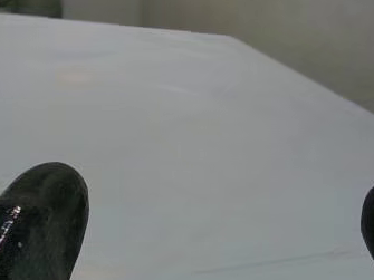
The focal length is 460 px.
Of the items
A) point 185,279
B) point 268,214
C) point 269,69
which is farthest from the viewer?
point 269,69

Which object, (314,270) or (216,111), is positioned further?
(216,111)

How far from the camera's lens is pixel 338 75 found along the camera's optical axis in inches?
33.71

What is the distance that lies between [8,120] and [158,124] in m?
0.143

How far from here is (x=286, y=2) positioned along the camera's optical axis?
94.7cm

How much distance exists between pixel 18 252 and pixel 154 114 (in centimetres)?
42.4

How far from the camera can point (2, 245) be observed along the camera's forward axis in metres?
0.068

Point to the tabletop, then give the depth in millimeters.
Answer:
(170,142), 432 millimeters

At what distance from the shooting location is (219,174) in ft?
1.261

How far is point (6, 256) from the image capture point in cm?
6.6

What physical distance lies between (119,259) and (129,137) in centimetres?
17.6

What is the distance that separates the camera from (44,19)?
2.996 feet

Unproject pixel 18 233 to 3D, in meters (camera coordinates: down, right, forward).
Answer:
(0.014, -0.026, 0.070)

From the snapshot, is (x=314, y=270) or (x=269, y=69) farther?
(x=269, y=69)

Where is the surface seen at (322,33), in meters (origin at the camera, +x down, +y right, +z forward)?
(-0.204, 0.260, 0.877)

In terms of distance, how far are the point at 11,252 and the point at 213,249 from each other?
0.230 metres

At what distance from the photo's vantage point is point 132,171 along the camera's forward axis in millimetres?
370

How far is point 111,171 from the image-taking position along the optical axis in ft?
1.195
